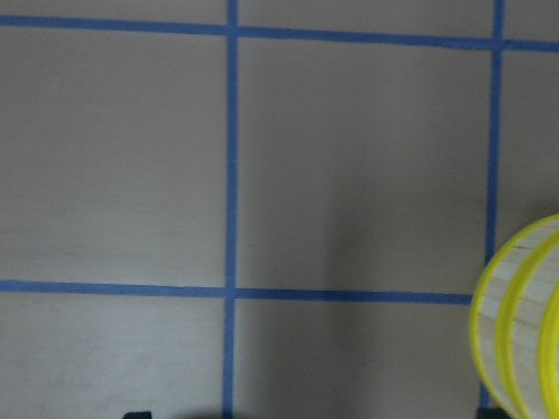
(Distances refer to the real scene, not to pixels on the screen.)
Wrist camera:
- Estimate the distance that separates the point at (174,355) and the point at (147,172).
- 6.7 inches.
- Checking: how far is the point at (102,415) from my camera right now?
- 19.1 inches.
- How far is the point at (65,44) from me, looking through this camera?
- 18.4 inches.
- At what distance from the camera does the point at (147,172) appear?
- 18.8 inches.
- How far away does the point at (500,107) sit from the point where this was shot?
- 19.1 inches.
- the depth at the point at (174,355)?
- 19.2 inches.
